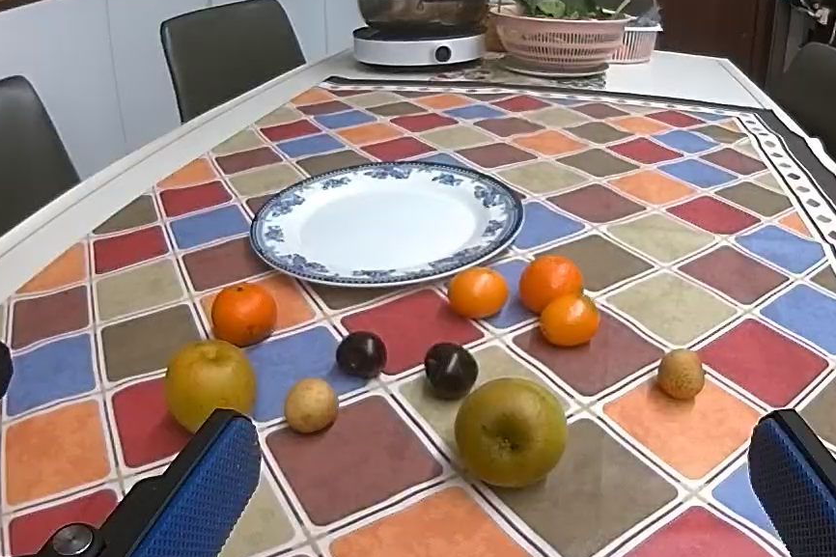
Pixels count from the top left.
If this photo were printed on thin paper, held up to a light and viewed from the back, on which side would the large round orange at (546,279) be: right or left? left
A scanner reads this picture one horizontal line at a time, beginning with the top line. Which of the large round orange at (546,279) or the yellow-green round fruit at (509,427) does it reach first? the large round orange
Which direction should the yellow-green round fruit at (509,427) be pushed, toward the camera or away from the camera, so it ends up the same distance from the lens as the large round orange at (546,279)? away from the camera
